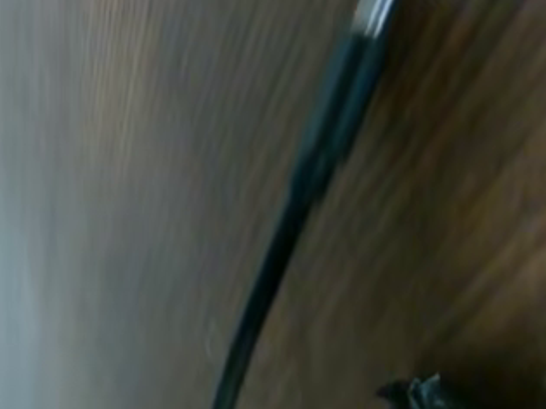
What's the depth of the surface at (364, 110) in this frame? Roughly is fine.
10 cm
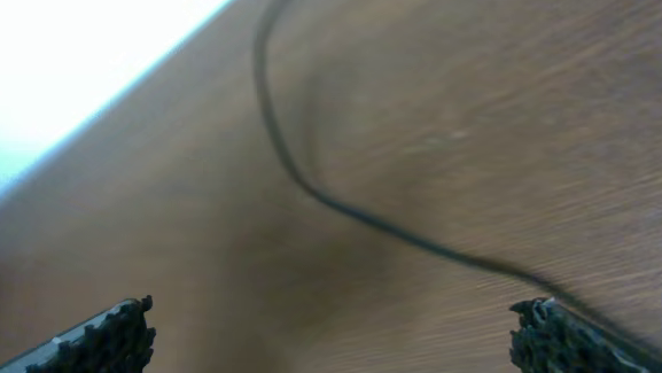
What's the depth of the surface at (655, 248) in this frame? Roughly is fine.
16 cm
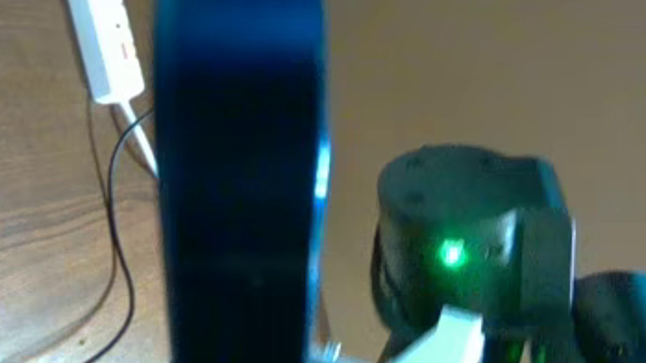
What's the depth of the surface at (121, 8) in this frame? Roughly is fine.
57 cm
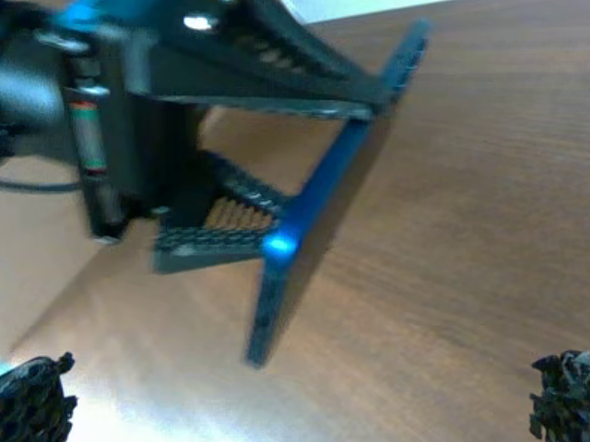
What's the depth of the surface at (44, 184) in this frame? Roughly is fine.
78 cm
